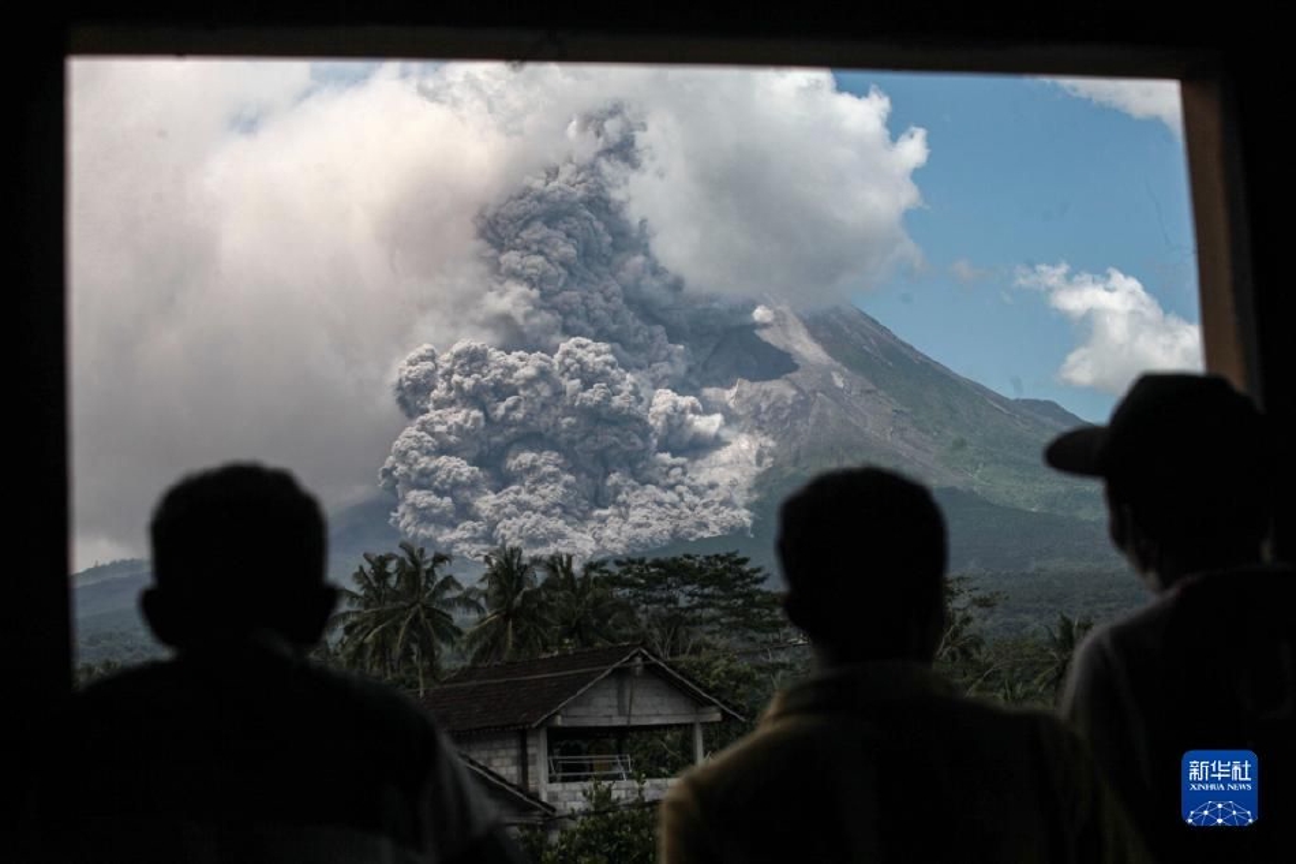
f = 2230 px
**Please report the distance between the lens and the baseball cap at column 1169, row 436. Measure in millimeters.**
2433 millimeters.

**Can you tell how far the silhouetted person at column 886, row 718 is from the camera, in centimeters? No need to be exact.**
238 centimeters.

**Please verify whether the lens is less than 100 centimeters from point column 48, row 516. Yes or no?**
No.

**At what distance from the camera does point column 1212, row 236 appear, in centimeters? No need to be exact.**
Estimated at 251 centimeters.

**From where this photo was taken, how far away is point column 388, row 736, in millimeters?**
Point column 388, row 736 sits about 2383 millimeters away.

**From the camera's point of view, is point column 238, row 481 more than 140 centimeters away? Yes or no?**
Yes.

